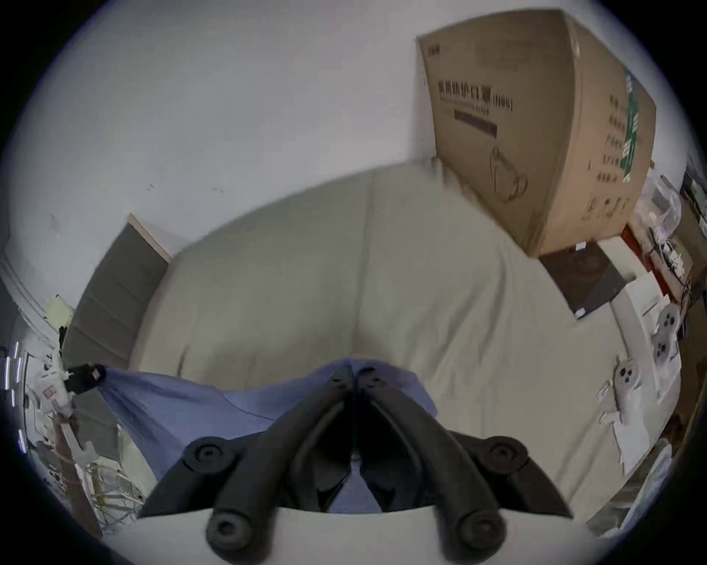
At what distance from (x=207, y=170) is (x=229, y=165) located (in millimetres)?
110

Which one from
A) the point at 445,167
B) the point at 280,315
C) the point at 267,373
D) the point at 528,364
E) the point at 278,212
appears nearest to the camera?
the point at 528,364

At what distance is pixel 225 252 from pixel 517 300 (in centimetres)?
89.3

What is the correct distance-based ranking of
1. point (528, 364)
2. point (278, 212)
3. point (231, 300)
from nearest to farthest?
1. point (528, 364)
2. point (231, 300)
3. point (278, 212)

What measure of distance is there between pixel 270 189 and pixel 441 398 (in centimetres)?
91.7

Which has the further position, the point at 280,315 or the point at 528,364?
the point at 280,315

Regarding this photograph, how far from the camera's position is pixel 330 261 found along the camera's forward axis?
49.7cm

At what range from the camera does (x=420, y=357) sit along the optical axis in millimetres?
315

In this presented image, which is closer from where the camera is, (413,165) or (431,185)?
(431,185)

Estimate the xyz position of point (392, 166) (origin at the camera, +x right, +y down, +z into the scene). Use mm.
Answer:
(151, -452, 725)

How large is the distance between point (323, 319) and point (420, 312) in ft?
0.611

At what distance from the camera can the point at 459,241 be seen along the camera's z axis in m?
0.431

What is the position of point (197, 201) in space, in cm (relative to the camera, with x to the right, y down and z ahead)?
(-72.7, -38.1, 75.5)

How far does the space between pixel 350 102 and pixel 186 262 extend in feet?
3.215

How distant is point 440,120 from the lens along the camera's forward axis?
55.4 centimetres

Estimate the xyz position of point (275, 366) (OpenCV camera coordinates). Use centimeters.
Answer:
(-15.2, 16.5, 37.2)

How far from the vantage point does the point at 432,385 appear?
28.4 cm

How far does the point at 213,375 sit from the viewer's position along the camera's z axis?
1.288 feet

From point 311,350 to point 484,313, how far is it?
32.5 cm

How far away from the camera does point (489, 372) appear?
0.871 ft

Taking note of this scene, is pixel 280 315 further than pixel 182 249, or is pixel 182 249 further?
pixel 182 249

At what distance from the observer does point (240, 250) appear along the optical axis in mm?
659

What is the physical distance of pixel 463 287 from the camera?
0.364 m
